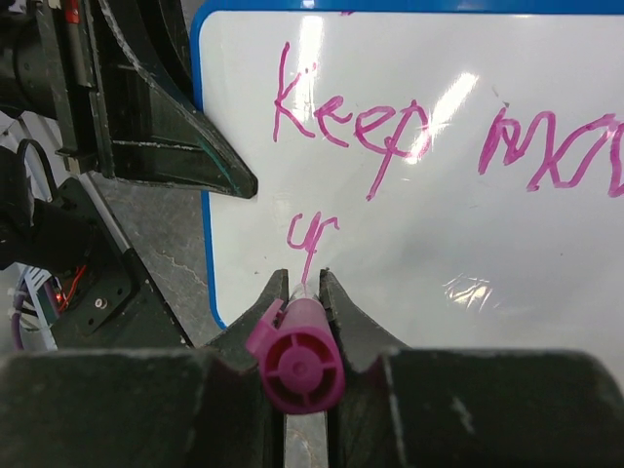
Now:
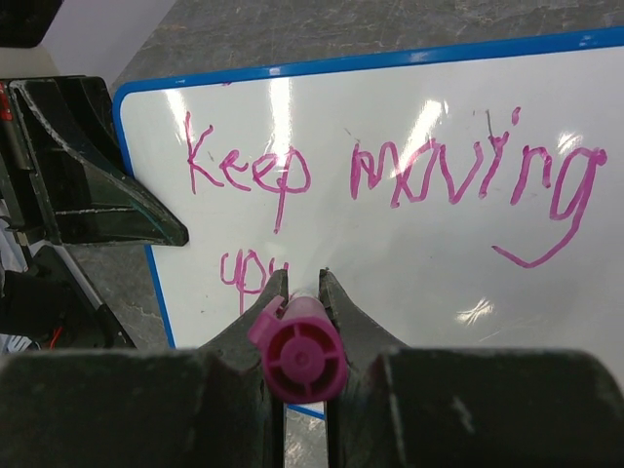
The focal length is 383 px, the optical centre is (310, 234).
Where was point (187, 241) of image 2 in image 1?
[255, 194]
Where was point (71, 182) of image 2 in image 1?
[133, 109]
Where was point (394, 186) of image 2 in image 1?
[538, 166]
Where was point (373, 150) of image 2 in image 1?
[524, 119]
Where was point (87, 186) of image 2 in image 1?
[150, 116]
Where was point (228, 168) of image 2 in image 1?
[325, 116]
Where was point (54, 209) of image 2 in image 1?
[111, 136]
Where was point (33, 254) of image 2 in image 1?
[58, 185]
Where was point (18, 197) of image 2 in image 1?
[73, 117]
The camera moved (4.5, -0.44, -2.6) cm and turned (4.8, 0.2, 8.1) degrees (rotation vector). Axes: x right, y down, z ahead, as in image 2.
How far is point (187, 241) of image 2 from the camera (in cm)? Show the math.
In image 1: (255, 194)
Lens distortion: small
With the camera's turn undone = (255, 194) rotated by (-4.8, -0.2, -8.1) degrees = (251, 234)
Parallax in x = 251 - 187 = 64 px
Pixels from centre = 251 - 310 = -59 px
Depth = (focal length · move right - pixels from centre · move ahead) / parallax = (383 · 4.5 - (-59) · (-2.6)) / 64 = (1723.5 - 153.4) / 64 = 1570.1 / 64 = 24.5 cm
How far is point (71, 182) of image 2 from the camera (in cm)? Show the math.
In image 1: (133, 109)
Lens distortion: small
With the camera's turn undone = (133, 109) rotated by (-4.8, -0.2, -8.1) degrees = (122, 169)
Parallax in x = 122 - 71 = 51 px
Pixels from centre = 122 - 310 = -188 px
Depth = (focal length · move right - pixels from centre · move ahead) / parallax = (383 · 4.5 - (-188) · (-2.6)) / 51 = (1723.5 - 488.8) / 51 = 1234.7 / 51 = 24.2 cm
